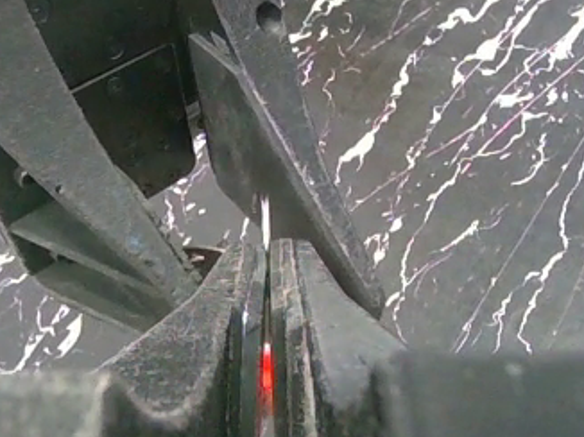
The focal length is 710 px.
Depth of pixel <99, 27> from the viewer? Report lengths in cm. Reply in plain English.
Pixel <99, 27> is at a depth of 16.9 cm.
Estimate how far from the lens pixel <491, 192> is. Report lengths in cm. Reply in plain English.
Relative to the camera, pixel <491, 192> sits at a depth of 41.3 cm.
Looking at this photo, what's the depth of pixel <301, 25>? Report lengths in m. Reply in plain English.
From the viewpoint of this photo, pixel <301, 25> is 0.561 m away.
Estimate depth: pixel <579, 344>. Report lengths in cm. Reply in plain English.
The estimated depth of pixel <579, 344> from the camera is 35.0 cm.
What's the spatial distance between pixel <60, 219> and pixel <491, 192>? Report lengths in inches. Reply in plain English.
Measured point to point, pixel <60, 219> and pixel <491, 192> are 11.6 in apart.
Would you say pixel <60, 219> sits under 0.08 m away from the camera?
no
